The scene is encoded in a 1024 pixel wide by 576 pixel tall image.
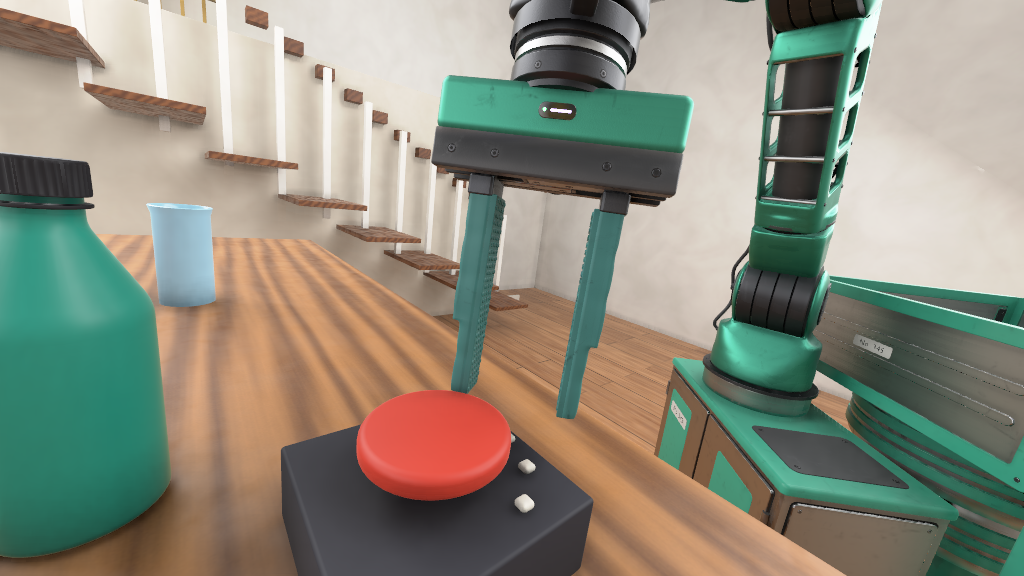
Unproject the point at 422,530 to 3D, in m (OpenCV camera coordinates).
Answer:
(-0.039, 0.105, 0.159)

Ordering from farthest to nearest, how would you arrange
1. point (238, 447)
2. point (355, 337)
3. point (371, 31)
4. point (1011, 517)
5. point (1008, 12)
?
point (371, 31), point (1008, 12), point (1011, 517), point (355, 337), point (238, 447)

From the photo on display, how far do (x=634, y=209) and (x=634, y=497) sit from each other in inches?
151.74

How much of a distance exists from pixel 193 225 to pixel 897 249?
11.476ft

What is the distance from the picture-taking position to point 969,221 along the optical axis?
216.2 centimetres

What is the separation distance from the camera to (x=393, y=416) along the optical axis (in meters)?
0.19

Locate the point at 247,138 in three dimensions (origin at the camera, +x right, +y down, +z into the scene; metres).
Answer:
(-1.567, -0.885, 2.174)

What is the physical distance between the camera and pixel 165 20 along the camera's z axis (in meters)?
1.85

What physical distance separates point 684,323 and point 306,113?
3462 mm

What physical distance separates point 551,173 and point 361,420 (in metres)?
0.25

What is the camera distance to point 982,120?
210.6 cm

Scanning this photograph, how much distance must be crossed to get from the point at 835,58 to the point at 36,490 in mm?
742

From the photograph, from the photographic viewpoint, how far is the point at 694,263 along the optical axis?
3.37 metres

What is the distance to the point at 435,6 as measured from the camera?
327.9cm

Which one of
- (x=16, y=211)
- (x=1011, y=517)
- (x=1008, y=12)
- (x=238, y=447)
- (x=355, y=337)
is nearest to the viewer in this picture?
(x=16, y=211)

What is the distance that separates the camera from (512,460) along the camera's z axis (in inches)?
8.21

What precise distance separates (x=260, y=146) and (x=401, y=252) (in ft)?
3.56

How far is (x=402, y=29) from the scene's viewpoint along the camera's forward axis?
10.344 feet

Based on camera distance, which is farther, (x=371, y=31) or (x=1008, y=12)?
(x=371, y=31)

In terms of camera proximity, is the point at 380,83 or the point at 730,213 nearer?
the point at 380,83

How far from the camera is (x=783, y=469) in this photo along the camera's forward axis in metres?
0.47

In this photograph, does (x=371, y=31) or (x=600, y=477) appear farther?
(x=371, y=31)

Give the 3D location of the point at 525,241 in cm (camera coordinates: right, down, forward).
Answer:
(17.2, -59.3, 468.2)
